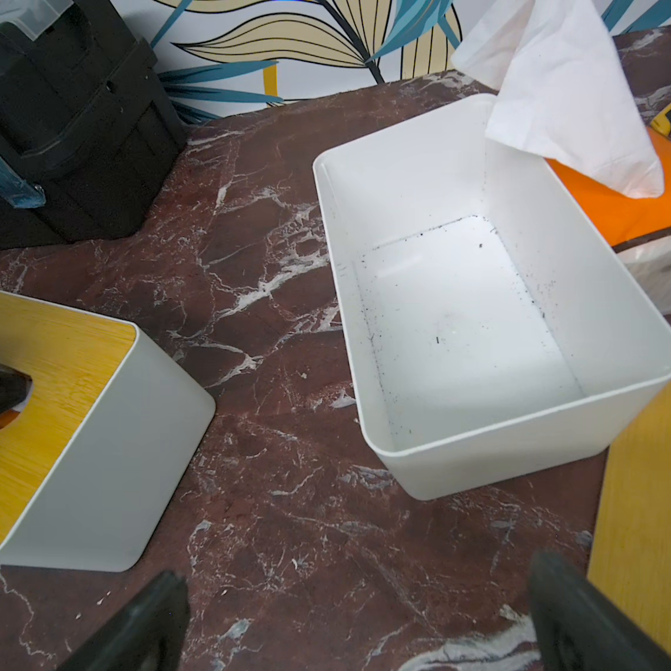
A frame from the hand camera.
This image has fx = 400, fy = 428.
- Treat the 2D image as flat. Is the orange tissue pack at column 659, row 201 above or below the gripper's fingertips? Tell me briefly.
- The orange tissue pack at column 659, row 201 appears above the gripper's fingertips in the 2D image.
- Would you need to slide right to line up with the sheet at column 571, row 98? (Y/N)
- Y.
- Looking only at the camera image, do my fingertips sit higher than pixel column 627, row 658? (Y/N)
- Y.
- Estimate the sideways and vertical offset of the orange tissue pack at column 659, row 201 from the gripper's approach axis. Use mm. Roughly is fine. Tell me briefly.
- Move 155 mm to the right and 59 mm up.
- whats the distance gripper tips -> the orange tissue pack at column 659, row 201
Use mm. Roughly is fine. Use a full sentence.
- Measured from the fingertips, the orange tissue pack at column 659, row 201 is 226 mm away.
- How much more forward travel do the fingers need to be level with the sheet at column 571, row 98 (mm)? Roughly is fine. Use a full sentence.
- Along the gripper's pointing direction, the sheet at column 571, row 98 lies ahead of the fingertips by 163 mm.
